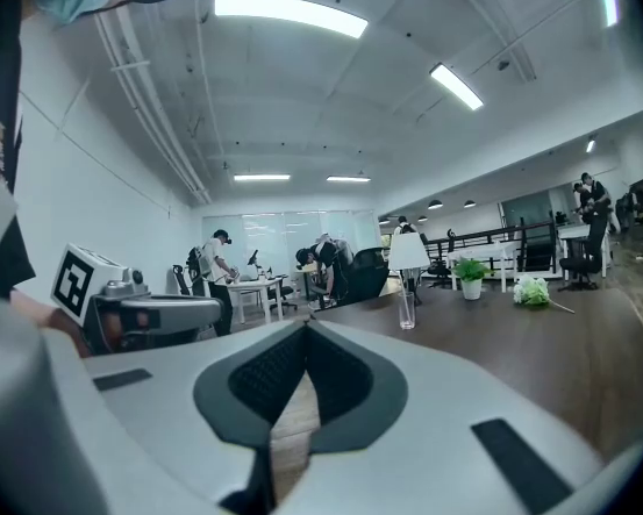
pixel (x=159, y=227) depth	8 feet
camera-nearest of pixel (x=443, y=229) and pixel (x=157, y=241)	Pixel (x=157, y=241)
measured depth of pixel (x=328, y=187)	17 feet
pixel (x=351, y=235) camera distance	18 feet
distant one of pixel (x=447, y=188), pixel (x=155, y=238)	Pixel (x=447, y=188)
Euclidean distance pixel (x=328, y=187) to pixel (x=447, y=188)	11 feet
